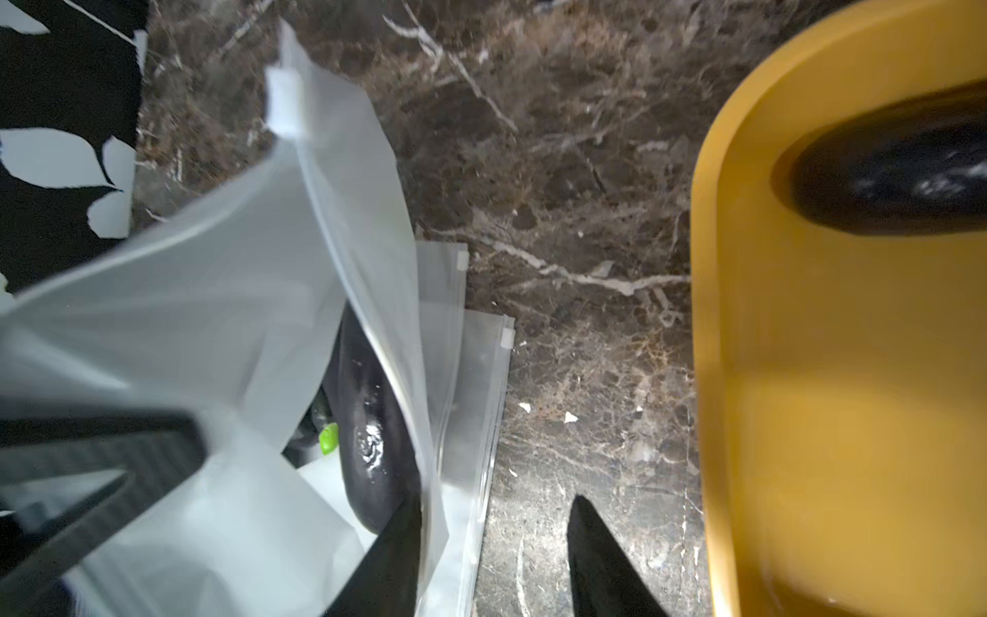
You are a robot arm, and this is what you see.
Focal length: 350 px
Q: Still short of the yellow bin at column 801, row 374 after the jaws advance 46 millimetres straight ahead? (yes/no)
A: Yes.
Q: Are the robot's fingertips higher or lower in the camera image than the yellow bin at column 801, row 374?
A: Lower.
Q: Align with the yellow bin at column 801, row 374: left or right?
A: Right.
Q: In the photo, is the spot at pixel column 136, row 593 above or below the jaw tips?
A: Below.
